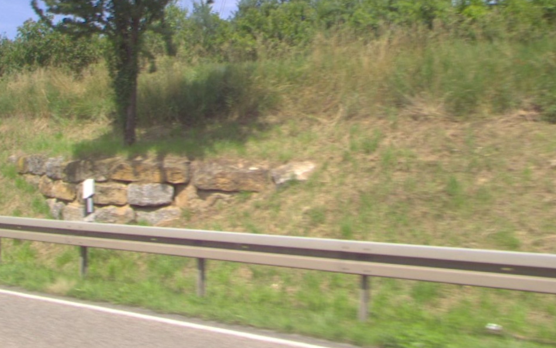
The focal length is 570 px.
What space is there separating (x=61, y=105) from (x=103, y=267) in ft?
24.3

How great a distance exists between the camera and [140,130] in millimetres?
12803

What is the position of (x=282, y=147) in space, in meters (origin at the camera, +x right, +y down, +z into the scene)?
(0.08, -0.47, 10.52)

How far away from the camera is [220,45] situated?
15.9 m

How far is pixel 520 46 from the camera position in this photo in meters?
10.3

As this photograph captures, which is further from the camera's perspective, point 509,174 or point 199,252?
point 509,174

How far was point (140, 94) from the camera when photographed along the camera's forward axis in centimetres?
1344

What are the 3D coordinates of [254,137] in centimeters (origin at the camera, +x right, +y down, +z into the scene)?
(-46, -69, 1118)

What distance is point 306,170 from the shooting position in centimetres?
970

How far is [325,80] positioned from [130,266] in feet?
18.4

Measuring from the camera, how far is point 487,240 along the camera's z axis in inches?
285

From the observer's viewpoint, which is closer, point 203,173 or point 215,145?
point 203,173

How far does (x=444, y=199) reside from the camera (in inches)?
320

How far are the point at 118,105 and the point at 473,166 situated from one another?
8.62 meters

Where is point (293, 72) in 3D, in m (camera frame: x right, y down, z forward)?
(0.33, -2.10, 12.27)

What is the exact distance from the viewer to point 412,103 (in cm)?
1040

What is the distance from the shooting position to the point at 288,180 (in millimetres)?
9506

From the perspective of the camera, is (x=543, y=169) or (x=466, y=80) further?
(x=466, y=80)

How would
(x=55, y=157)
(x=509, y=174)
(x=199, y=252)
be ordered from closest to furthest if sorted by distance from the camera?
1. (x=199, y=252)
2. (x=509, y=174)
3. (x=55, y=157)

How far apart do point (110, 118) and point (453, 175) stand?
8834mm

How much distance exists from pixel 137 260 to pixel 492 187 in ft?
17.6

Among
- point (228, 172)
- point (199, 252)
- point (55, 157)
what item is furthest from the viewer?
point (55, 157)

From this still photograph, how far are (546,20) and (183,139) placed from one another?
783 cm
